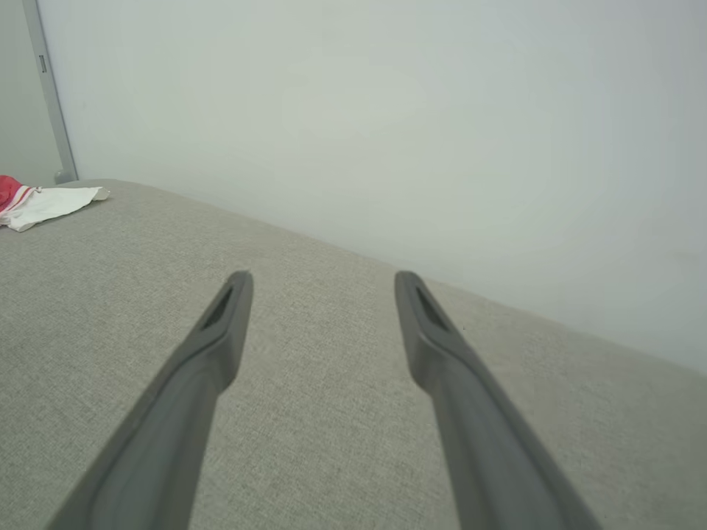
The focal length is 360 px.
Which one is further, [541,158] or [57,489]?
[541,158]

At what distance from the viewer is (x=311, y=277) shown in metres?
0.400

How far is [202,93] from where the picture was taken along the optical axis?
2.098ft

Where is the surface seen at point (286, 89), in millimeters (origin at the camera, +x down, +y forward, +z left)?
(-289, 578, 111)

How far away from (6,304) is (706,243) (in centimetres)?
77.4

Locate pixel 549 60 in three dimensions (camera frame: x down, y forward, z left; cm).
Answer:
(-24.9, 44.7, -23.8)

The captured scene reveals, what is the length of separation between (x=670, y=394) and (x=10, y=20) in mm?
1231

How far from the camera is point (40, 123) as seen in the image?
2.531 ft

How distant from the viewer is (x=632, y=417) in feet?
1.011

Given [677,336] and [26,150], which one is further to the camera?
[26,150]

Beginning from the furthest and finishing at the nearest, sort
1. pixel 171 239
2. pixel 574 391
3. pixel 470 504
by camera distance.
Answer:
pixel 171 239
pixel 574 391
pixel 470 504

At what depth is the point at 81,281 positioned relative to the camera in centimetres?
32.8

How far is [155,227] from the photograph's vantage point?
44.2cm

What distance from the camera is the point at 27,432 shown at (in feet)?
0.683

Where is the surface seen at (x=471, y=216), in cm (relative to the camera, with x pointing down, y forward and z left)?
(-7.5, 56.0, -17.7)

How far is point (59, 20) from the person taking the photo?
2.260 feet

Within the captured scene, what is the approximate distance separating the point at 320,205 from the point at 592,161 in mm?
402

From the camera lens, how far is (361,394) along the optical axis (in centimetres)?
27.5

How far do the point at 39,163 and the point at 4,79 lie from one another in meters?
0.197

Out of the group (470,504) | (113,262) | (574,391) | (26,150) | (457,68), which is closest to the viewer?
(470,504)

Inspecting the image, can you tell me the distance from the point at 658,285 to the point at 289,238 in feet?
1.647

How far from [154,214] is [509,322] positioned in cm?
47.2

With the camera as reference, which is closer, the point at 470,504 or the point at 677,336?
the point at 470,504
